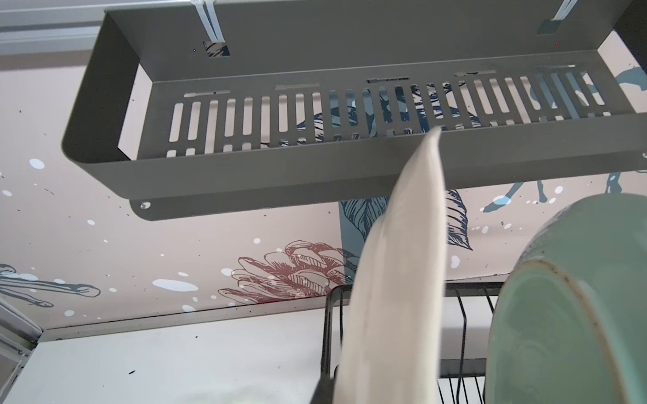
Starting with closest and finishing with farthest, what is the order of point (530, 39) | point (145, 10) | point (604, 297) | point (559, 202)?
point (604, 297) → point (145, 10) → point (530, 39) → point (559, 202)

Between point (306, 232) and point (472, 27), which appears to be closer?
point (472, 27)

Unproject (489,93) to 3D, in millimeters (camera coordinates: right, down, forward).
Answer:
(143, -86, 246)

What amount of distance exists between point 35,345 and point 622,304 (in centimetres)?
77.4

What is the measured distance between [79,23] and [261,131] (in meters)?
0.145

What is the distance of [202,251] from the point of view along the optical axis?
1.544ft

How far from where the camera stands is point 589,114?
8.96 inches

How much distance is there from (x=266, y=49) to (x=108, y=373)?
500 millimetres

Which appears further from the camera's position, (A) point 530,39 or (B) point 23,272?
(B) point 23,272

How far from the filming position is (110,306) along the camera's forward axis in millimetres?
536

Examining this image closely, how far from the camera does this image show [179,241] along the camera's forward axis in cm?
45.7

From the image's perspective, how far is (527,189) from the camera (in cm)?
42.3

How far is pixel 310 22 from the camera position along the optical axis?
0.233m

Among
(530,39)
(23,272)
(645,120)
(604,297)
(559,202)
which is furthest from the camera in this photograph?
(23,272)

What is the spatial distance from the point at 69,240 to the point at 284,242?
11.30 inches

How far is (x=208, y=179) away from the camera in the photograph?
7.31 inches

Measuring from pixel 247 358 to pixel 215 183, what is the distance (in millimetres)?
361

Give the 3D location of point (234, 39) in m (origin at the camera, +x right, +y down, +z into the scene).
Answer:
(-0.067, -0.115, 0.243)

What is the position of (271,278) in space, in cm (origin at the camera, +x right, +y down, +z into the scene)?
(-8.5, 12.4, 51.5)

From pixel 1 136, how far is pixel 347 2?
379mm

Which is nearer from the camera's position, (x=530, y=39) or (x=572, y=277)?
(x=572, y=277)

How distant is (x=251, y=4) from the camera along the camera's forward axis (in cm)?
22.3

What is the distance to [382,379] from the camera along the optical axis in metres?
0.059
